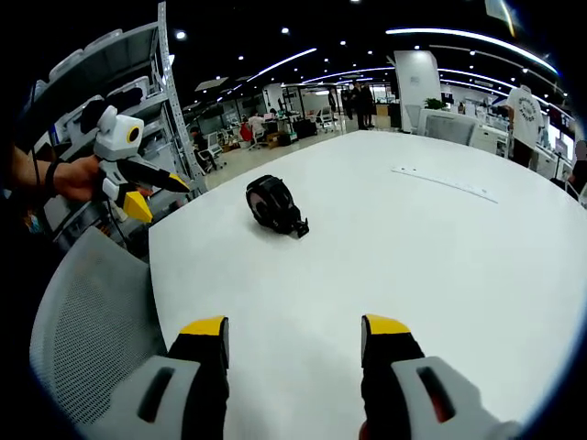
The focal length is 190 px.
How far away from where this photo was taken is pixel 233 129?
5145 millimetres

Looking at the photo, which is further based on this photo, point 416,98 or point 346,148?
point 416,98

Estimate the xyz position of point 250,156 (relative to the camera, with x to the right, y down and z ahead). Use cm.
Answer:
(-106.2, -163.3, 425.0)

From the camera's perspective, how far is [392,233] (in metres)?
0.265

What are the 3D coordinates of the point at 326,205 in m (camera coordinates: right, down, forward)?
(0.057, -0.039, 0.366)

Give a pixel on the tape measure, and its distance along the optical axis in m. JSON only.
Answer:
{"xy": [273, 204], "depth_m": 0.295}

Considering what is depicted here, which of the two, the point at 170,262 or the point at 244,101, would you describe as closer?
the point at 170,262

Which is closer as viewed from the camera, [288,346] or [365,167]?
[288,346]

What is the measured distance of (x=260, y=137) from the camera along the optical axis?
4749 mm

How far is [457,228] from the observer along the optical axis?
0.234m

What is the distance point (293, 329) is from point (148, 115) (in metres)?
1.438

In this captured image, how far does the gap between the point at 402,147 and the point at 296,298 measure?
0.702 m

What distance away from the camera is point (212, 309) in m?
0.216

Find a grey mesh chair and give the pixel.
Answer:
(87, 321)

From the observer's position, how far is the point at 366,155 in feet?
1.935

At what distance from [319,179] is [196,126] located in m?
6.039

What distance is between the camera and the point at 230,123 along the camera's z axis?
533.7cm

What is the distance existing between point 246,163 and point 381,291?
156.51 inches

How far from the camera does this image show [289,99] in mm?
4651
